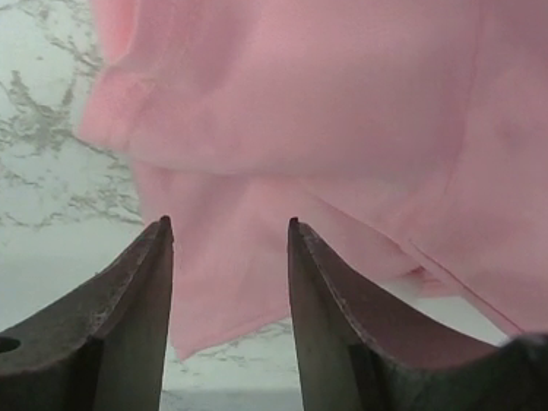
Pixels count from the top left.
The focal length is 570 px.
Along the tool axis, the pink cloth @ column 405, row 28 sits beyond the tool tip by 5.8 cm.
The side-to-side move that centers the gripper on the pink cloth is 5.2 cm right.
